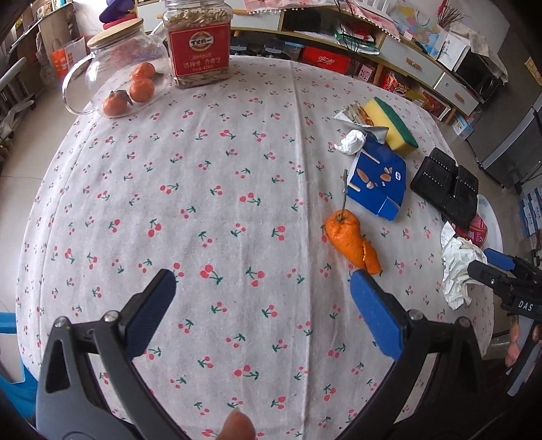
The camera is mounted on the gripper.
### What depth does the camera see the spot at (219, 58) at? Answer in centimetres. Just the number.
23.0

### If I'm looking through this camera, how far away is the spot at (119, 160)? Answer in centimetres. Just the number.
19.2

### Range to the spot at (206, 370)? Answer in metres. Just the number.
0.123

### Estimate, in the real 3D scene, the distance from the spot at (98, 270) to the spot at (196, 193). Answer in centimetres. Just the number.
12.2

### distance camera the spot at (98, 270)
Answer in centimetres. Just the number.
14.1

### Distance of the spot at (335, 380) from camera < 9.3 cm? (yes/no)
No.

